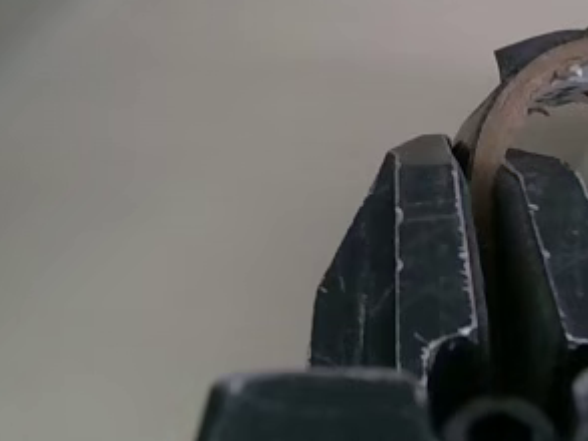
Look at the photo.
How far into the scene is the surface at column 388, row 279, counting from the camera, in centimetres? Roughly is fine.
7
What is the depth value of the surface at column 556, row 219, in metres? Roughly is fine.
0.08
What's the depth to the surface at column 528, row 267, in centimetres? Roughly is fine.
7
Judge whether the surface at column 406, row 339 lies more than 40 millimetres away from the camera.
Yep.
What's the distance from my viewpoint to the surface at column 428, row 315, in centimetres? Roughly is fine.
7
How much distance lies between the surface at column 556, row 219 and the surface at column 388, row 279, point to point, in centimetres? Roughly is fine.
2
